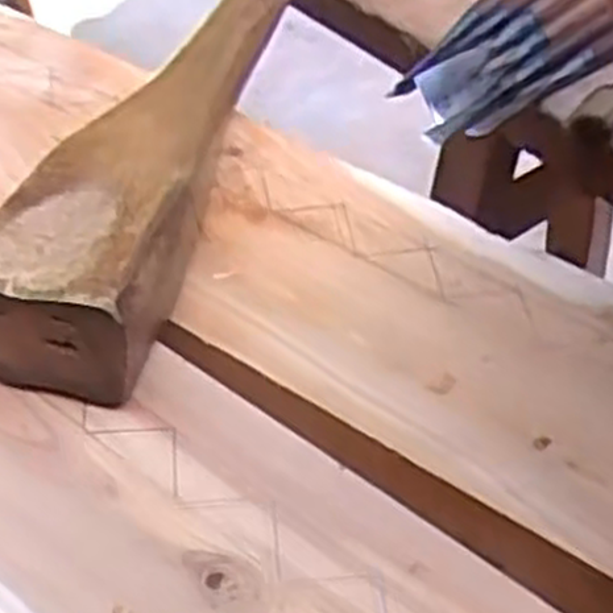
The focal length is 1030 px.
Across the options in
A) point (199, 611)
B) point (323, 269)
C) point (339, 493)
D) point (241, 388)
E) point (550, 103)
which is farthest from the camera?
point (550, 103)

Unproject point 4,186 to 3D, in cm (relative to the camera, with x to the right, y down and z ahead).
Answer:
(-13.0, -5.1, 45.1)

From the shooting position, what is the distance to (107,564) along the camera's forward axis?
0.312 meters

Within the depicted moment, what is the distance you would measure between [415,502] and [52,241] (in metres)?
0.152

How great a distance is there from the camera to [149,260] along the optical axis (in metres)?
0.351

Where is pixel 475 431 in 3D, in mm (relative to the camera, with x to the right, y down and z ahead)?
(59, 44, 357)

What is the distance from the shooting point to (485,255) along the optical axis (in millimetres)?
420

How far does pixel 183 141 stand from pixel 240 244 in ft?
0.154

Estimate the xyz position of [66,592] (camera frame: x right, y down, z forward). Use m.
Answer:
(-0.074, 0.087, 0.305)

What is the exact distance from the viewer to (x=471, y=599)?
0.999 feet

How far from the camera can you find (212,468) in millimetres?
339

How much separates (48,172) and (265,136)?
11.5cm

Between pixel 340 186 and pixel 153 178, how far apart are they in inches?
3.79

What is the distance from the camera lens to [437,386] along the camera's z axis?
37.1 cm

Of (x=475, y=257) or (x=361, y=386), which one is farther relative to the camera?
(x=475, y=257)

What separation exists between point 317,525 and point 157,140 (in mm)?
164

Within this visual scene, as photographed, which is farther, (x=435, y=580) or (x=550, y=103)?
(x=550, y=103)

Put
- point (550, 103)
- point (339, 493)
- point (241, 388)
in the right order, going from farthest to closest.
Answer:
point (550, 103), point (241, 388), point (339, 493)

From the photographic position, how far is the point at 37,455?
345 millimetres

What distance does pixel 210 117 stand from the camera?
1.437 ft

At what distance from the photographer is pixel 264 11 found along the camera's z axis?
1.633 ft

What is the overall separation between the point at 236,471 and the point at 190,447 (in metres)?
0.019

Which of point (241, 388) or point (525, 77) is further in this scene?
point (525, 77)
